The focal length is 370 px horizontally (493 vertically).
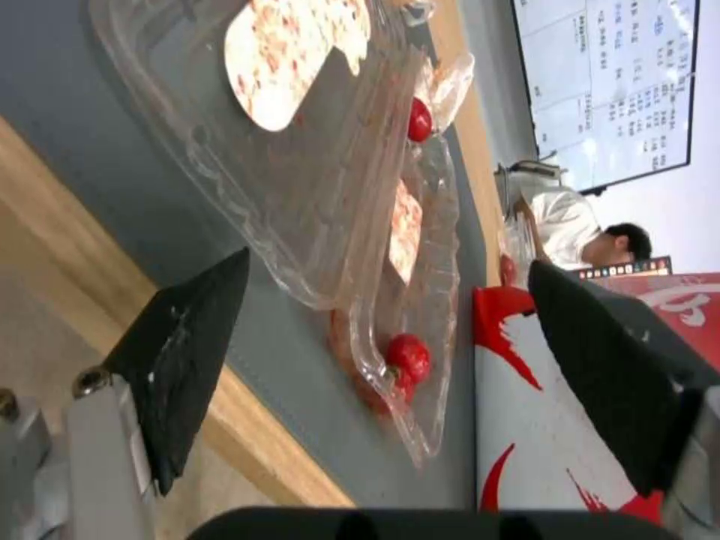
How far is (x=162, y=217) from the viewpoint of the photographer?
0.346ft

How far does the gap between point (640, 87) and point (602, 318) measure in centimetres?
323.6

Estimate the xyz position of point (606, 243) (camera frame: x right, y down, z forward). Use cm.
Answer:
(129.2, -11.1, 189.1)

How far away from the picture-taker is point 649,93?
252.0 centimetres

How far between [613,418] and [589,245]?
2.23m

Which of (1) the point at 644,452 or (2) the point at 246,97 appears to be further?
(2) the point at 246,97

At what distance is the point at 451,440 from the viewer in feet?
1.02

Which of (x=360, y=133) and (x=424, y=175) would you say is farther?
(x=424, y=175)

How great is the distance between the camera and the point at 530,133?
124.91 inches

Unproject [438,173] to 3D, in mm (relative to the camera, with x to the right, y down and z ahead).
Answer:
(64, -60, 296)

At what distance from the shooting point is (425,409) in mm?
203

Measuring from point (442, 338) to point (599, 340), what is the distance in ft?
0.44

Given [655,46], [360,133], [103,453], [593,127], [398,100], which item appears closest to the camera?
[103,453]

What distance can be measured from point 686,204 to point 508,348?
3469mm

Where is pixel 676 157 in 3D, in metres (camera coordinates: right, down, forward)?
(2.381, -0.639, 2.705)

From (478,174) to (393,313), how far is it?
45.9 centimetres

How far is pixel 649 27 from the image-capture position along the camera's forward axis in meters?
2.30

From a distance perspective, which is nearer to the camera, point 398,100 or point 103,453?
point 103,453

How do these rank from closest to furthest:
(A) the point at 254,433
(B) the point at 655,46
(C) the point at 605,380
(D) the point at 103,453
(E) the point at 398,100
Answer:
1. (D) the point at 103,453
2. (C) the point at 605,380
3. (A) the point at 254,433
4. (E) the point at 398,100
5. (B) the point at 655,46

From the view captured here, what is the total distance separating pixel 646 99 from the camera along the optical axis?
2545mm

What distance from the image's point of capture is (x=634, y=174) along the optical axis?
9.445 ft

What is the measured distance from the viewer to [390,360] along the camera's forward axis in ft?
0.64

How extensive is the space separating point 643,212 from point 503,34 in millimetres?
1608
